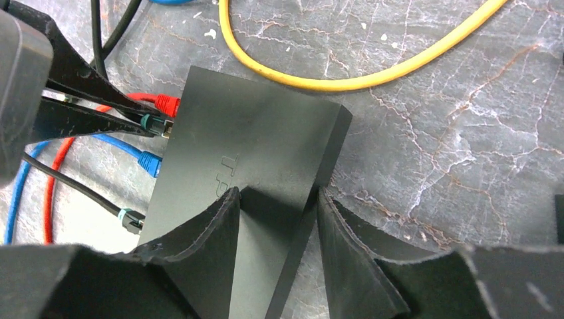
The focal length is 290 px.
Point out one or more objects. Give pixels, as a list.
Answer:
- yellow cable (346, 83)

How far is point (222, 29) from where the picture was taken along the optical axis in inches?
7.55

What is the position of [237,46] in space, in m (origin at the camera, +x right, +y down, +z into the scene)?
(-0.028, -0.074, 0.185)

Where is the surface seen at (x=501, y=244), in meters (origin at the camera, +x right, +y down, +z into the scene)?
(0.095, 0.036, 0.122)

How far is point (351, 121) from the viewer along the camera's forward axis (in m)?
0.154

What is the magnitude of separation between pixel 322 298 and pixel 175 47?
0.201 meters

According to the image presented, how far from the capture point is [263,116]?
0.488 ft

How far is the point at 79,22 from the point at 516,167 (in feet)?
1.194

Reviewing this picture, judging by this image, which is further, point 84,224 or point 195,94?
point 84,224

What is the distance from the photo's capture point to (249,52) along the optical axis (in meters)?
0.187

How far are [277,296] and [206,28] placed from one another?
0.182m

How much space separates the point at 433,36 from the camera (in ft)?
0.456

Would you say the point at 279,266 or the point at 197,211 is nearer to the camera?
the point at 279,266

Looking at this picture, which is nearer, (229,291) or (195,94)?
(229,291)

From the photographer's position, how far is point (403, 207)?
0.141m

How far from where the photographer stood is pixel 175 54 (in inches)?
8.55

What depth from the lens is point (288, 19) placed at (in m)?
0.175

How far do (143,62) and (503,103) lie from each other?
9.50 inches
